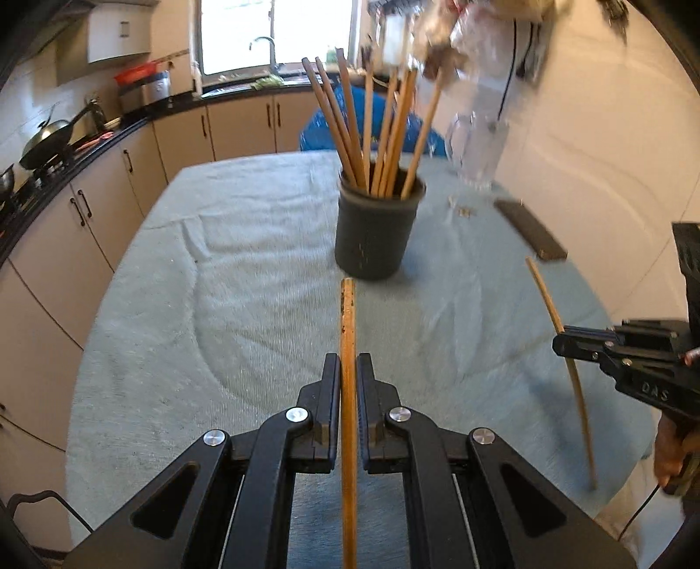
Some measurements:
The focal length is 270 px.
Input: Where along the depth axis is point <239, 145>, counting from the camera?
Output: 1243 mm
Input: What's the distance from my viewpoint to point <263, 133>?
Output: 1219 mm
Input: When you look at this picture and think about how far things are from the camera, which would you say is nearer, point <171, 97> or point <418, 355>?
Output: point <418, 355>
